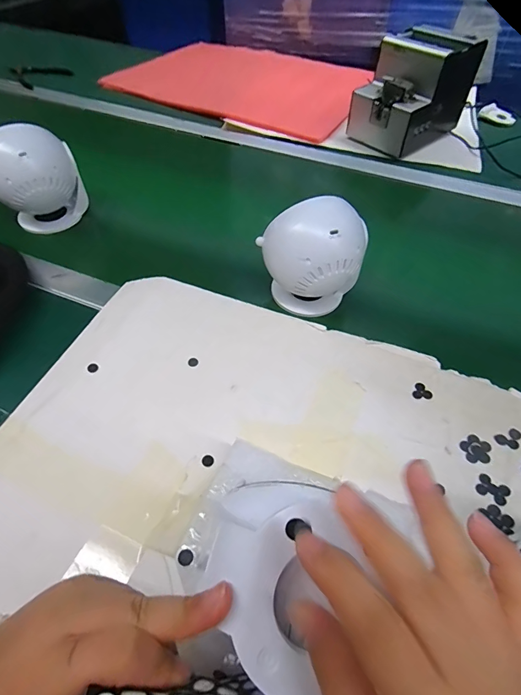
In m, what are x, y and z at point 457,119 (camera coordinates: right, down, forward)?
(0.381, -0.440, 0.733)

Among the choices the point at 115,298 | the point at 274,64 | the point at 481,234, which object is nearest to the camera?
the point at 115,298

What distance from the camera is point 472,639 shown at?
5.26 inches

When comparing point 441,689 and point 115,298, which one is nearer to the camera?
point 441,689

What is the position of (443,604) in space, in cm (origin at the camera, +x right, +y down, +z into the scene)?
(6.6, 9.2, 13.7)

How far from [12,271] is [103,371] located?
0.606ft

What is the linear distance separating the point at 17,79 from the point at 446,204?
1142 mm

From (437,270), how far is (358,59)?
2.107 ft

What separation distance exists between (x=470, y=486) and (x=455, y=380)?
10.6cm

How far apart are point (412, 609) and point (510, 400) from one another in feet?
1.00

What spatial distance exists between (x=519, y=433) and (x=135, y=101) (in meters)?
0.91

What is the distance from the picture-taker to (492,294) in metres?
1.17

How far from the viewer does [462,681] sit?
0.13 m

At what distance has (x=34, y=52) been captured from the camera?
1.18 m

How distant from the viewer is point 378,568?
0.14 m

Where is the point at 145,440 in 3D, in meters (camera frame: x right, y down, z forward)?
(-0.106, 0.086, 0.351)

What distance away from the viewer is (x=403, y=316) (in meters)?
1.34

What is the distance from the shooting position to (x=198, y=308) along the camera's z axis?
1.415 feet

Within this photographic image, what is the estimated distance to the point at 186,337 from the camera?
1.356 feet

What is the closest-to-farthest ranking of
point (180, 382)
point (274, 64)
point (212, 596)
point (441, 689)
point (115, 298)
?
point (441, 689)
point (212, 596)
point (180, 382)
point (115, 298)
point (274, 64)

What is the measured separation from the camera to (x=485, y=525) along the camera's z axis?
0.16m

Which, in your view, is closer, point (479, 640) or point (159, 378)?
point (479, 640)

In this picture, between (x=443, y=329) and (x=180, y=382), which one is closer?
(x=180, y=382)
